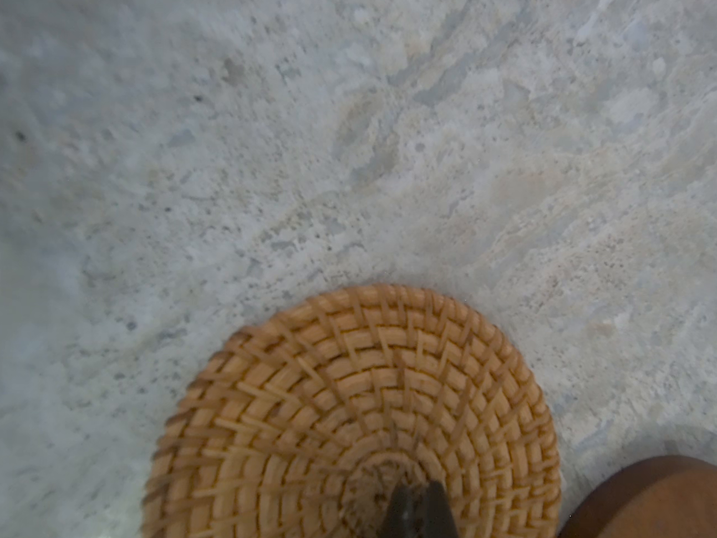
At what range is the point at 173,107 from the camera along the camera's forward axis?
101 mm

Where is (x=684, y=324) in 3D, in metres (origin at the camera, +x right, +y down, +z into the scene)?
(0.115, 0.018, 0.116)

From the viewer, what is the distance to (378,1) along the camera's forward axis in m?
0.11

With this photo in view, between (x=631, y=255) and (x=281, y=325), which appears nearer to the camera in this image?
(x=281, y=325)

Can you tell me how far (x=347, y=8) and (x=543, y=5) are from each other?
0.07 meters

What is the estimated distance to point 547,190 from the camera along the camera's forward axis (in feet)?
0.37

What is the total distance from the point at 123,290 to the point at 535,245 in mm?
111

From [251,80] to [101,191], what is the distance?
43 mm

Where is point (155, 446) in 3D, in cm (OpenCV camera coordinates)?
(-4.7, 3.9, 9.3)

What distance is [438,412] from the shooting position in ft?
0.31

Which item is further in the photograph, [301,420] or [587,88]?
[587,88]

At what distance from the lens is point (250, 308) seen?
0.10 meters

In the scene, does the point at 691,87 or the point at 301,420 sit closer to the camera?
the point at 301,420

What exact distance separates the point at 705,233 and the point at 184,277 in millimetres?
170

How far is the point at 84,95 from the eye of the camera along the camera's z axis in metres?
0.10

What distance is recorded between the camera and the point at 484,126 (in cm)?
11.2

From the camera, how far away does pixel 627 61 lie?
12.2 cm

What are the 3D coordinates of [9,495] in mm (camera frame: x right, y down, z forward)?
(-74, 46, 89)

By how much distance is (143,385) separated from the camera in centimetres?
9.4

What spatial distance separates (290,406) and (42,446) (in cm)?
5.3

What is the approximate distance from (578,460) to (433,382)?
0.06 m
